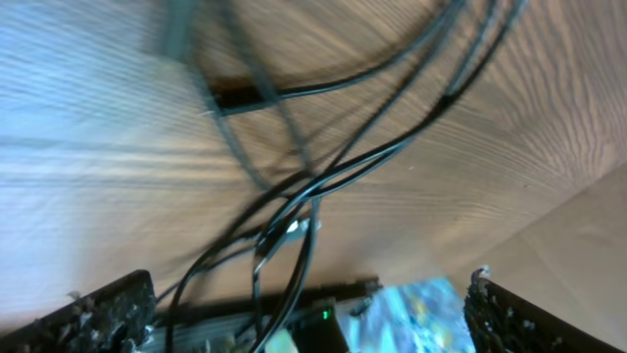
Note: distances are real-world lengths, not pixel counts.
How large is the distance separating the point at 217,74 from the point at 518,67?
0.208m

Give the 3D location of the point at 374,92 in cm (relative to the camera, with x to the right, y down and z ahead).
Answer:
(3.5, -4.9, 18.5)

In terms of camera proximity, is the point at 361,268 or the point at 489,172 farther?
the point at 361,268

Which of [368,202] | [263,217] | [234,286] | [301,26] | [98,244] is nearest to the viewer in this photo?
[301,26]

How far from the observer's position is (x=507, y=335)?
0.249 feet

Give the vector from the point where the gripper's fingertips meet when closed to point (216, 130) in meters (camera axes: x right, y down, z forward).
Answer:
(-0.049, -0.057, 0.066)

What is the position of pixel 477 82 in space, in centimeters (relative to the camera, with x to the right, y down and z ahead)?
(11.2, -6.5, 21.8)

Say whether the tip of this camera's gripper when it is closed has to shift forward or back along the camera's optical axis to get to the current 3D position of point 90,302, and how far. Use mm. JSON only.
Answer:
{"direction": "back", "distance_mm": 25}

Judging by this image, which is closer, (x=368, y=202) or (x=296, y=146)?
(x=296, y=146)

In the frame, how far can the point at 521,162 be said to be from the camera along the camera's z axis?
0.376 m

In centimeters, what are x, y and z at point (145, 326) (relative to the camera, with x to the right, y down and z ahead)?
(-4.9, 4.3, 9.1)

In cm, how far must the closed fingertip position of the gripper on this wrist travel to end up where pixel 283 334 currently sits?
33.8

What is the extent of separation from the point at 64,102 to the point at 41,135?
2.0 centimetres

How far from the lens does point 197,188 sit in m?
0.188

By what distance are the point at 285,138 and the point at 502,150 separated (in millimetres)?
254

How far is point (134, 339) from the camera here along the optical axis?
86mm

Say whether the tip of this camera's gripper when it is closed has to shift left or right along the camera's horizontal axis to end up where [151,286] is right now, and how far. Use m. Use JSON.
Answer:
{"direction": "left", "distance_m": 0.049}

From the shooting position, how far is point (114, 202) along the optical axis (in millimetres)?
170

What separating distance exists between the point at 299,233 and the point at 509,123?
0.703ft

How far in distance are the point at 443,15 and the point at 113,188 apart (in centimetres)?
19.1

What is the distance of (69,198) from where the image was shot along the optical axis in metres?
0.156

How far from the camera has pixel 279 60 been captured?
0.144 metres

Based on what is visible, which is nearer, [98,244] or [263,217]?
[98,244]

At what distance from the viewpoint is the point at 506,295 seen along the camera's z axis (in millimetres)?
78

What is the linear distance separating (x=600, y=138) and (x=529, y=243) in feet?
1.215

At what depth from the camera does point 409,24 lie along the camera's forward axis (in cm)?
15.7

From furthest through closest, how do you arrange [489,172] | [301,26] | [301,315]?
1. [301,315]
2. [489,172]
3. [301,26]
